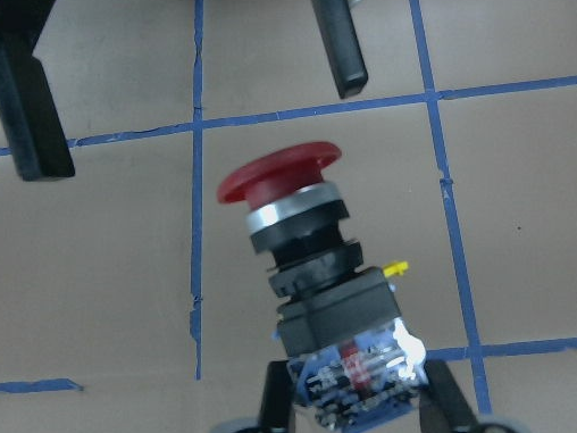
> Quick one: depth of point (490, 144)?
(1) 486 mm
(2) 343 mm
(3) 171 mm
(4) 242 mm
(1) 486 mm
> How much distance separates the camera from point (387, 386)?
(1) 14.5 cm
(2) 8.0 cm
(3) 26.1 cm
(1) 14.5 cm
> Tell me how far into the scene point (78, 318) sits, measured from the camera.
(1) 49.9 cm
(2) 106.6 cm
(1) 49.9 cm
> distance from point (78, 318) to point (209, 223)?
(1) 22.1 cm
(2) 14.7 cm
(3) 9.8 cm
(2) 14.7 cm
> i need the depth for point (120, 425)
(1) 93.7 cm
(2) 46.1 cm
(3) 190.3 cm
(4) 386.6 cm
(2) 46.1 cm
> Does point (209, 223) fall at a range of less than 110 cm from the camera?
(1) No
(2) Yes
(2) Yes
